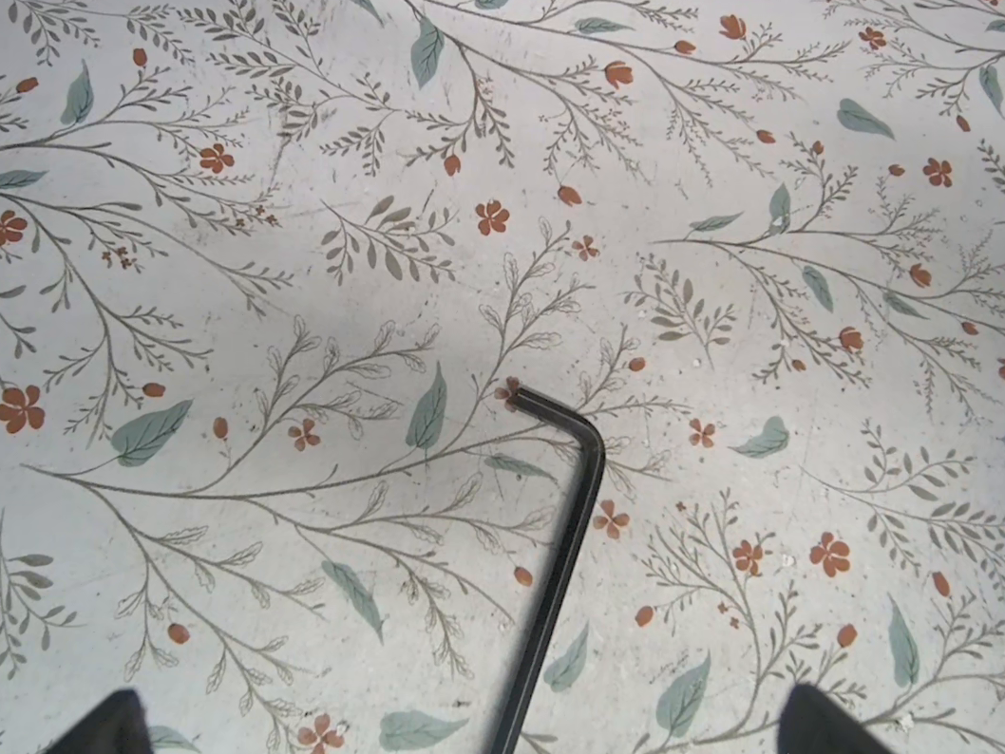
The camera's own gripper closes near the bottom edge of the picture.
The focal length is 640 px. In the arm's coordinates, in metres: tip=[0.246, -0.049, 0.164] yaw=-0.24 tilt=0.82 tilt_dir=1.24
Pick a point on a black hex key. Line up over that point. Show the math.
Black hex key: pixel (557, 578)
Where the gripper would land: (417, 660)
Gap right in the picture ≈ 0.053 m
Gap up in the picture ≈ 0.026 m
Picture right, in the arm's axes = (cos(yaw), sin(yaw)) = (cos(-0.24), sin(-0.24)) = (0.971, -0.238)
Picture up, in the arm's axes = (-sin(yaw), cos(yaw)) = (0.238, 0.971)
Move = gap right · picture right + gap up · picture up = 0.053 · (0.971, -0.238) + 0.026 · (0.238, 0.971) = (0.058, 0.013) m
New position = tip + move = (0.246, -0.049) + (0.058, 0.013) = (0.304, -0.036) m
Length of the move = √(0.058² + 0.013²) = 0.059 m
Lined up to begin with (within 0.02 m)? 0.059 ≥ 0.02, so no
